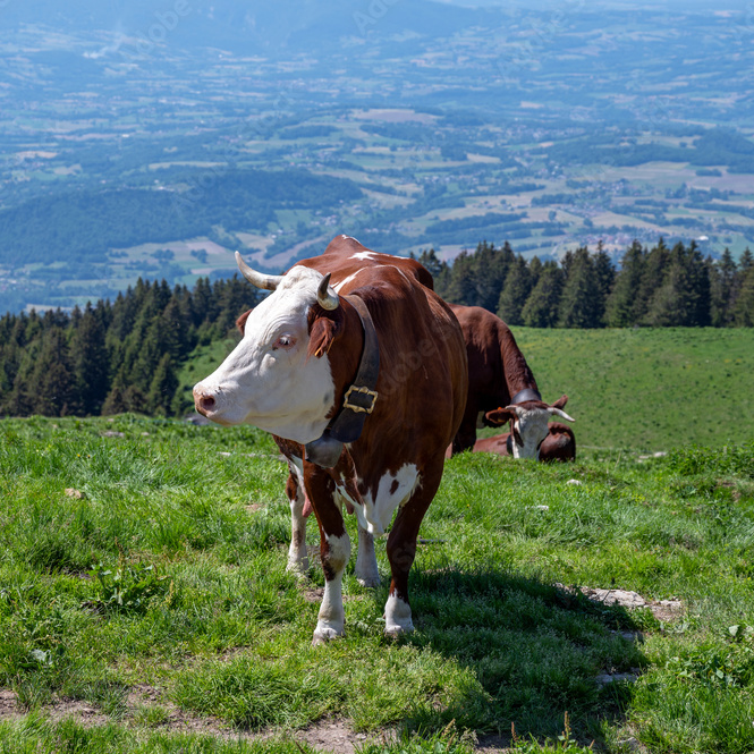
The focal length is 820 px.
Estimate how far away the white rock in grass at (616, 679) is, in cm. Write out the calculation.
Edge pixels: (595, 682), (637, 675)
Real size ≈ 29.8 cm
Apparent size = √((637 - 595)² + (682 - 675)²) = 43 px
Distance from the camera = focal length × real size / apparent size = 820 × 29.8 / 43 = 568.3 cm
